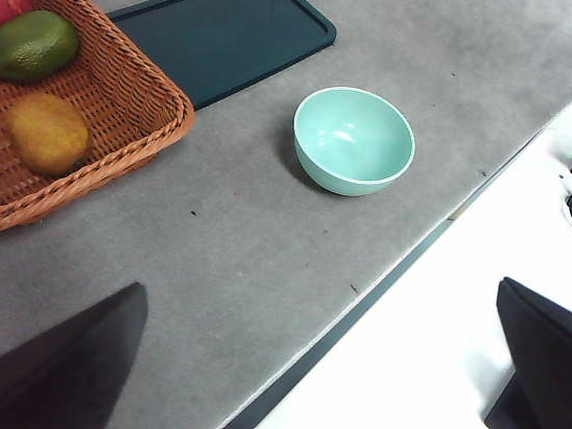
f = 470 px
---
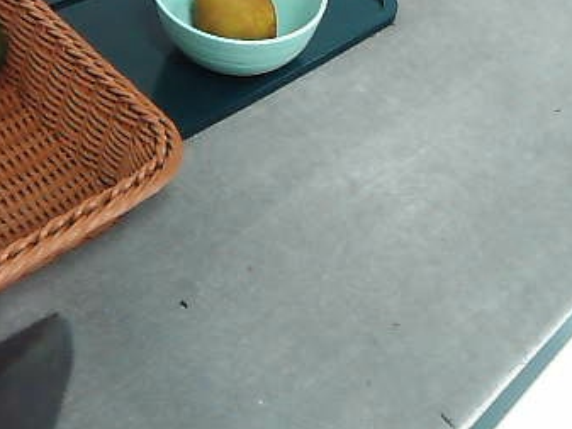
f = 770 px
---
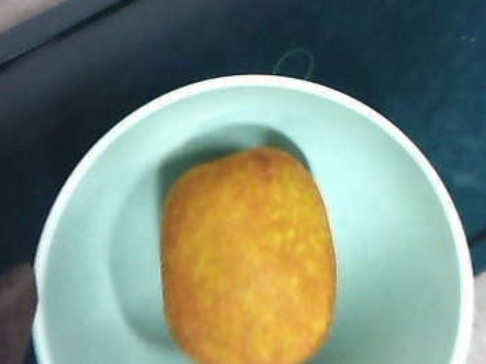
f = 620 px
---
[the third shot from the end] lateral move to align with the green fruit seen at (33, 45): Left by 256 millimetres.
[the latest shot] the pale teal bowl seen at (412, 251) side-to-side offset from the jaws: Right by 44 millimetres.
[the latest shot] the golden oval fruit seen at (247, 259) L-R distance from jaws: Left by 8 millimetres.
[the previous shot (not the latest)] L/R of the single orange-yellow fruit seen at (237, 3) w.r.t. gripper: Left.
